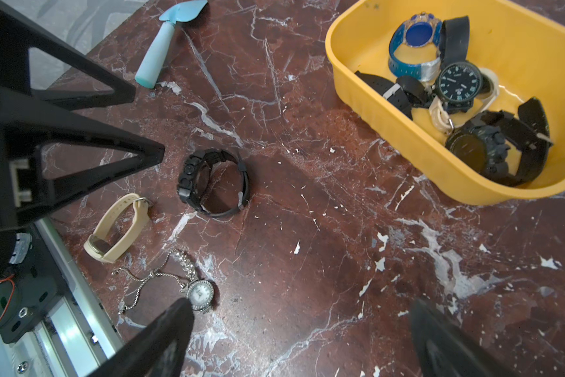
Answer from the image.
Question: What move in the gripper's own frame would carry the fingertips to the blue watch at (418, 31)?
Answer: Right by 5.7 in, then up by 4.8 in, then forward by 10.3 in

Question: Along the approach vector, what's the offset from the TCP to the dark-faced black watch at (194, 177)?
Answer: 5.6 in

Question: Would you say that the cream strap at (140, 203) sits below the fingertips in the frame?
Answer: No

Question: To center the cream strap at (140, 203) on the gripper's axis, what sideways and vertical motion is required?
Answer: Left by 7.5 in, then down by 1.9 in

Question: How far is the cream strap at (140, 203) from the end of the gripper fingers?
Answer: 9.9 in

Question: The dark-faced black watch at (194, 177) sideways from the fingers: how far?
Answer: Left by 4.3 in

